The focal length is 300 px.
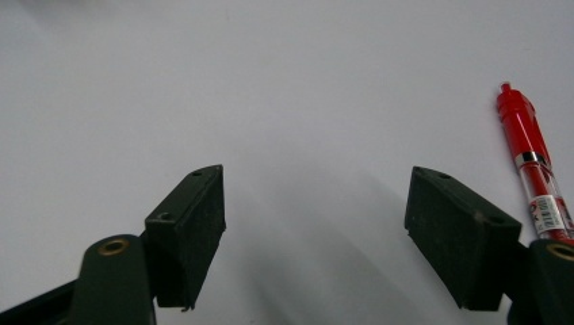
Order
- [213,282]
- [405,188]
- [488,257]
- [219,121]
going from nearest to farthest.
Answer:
[488,257] < [213,282] < [405,188] < [219,121]

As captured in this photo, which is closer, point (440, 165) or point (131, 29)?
point (440, 165)

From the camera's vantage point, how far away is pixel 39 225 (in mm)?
131

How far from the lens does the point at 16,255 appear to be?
0.405ft

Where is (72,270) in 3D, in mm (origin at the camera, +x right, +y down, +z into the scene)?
(-88, 44, 119)

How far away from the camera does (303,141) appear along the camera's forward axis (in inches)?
6.09

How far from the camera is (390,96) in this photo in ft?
0.564

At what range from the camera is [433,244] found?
0.274ft

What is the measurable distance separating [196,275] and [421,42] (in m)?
0.205

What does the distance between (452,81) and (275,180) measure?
0.127 m

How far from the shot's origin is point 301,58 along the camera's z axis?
19.4 centimetres

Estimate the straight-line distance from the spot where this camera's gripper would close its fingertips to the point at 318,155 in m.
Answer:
0.039

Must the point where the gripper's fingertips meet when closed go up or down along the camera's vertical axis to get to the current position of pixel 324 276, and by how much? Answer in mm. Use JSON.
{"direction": "down", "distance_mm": 39}

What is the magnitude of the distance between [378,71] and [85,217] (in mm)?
178

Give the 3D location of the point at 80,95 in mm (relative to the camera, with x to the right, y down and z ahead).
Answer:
(-126, -41, 179)

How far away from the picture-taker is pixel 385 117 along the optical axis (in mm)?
163

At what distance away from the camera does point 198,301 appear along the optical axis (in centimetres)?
11.2

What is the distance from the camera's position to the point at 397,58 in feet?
0.629

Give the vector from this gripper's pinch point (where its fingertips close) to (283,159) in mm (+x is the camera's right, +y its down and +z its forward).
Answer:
(-10, -8, 36)

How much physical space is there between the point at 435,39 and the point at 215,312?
0.699 feet

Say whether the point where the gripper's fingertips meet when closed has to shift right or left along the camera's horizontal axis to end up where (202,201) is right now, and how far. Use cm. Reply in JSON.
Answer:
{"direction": "left", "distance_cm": 3.1}

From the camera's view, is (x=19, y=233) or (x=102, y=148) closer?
(x=19, y=233)

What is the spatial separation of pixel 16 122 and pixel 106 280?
172 millimetres

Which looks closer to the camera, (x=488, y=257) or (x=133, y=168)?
(x=488, y=257)

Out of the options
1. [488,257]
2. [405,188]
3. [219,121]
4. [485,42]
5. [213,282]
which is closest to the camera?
[488,257]

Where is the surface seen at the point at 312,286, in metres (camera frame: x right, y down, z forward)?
(0.010, 0.048, 0.114)

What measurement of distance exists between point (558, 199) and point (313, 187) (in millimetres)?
102
